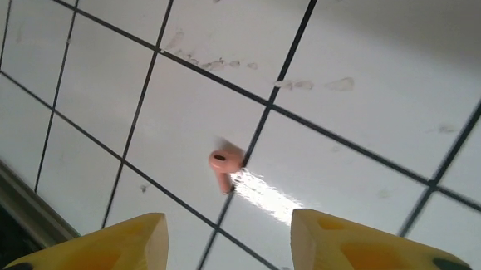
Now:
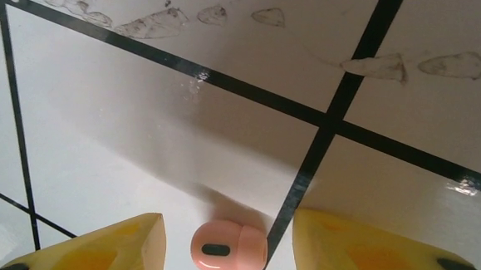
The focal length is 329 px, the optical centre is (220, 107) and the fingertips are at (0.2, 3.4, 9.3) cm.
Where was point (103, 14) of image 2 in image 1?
[196, 60]
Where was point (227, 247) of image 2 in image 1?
[224, 158]
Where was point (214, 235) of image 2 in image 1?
[220, 153]
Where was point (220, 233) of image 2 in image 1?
[223, 153]
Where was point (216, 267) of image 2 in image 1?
[218, 166]
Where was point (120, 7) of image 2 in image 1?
[203, 58]
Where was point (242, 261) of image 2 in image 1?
[229, 165]
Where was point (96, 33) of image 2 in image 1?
[191, 66]
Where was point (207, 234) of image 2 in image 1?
[217, 152]
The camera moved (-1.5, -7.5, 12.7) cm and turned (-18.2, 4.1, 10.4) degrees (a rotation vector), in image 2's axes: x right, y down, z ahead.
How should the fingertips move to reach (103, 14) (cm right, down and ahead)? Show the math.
In image 1: (196, 60)
Lens distortion: small
Corrected for the turn = (196, 60) rotated by (18.2, -4.1, -10.4) degrees = (149, -48)
Parallax in y = -48 - 14 = -62 px
Pixels from centre = -48 - 107 = -155 px
Depth = (focal length * move down - pixels from centre * move ahead) / parallax = (329 * (-7.5) - (-155) * 12.7) / (-62) = (-2467.5 - (-1968.5)) / (-62) = -499 / (-62) = 8.0 cm
Right of the camera = (x - centre x) * depth / focal length = (103 - 220) * 8.0 / 329 = -2.8 cm
Down from the camera = (y - centre y) * depth / focal length = (14 - 107) * 8.0 / 329 = -2.3 cm
From the fingertips = (right, down, depth) - fingertips = (-2.8, -2.3, 8.0) - (0.2, 3.4, 9.3) = (-3.0, -5.7, -1.3) cm
Would closing now pinch that exact spot? no
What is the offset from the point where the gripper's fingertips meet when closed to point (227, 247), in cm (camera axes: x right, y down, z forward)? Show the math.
In image 1: (224, 158)
Lens distortion: small
Corrected for the turn = (224, 158) rotated by (18.2, -4.1, -10.4) degrees = (200, 54)
Parallax in y = 54 - 247 = -193 px
Pixels from centre = 54 - 107 = -53 px
Depth = (focal length * move down - pixels from centre * move ahead) / parallax = (329 * (-7.5) - (-53) * 12.7) / (-193) = (-2467.5 - (-673.1)) / (-193) = -1794.4 / (-193) = 9.3 cm
Right of the camera = (x - centre x) * depth / focal length = (227 - 220) * 9.3 / 329 = 0.2 cm
Down from the camera = (y - centre y) * depth / focal length = (247 - 107) * 9.3 / 329 = 4.0 cm
From the fingertips = (right, down, depth) - fingertips = (0.2, 4.0, 9.3) - (0.2, 3.4, 9.3) = (0.0, 0.6, 0.0) cm
Would closing now pinch that exact spot? yes
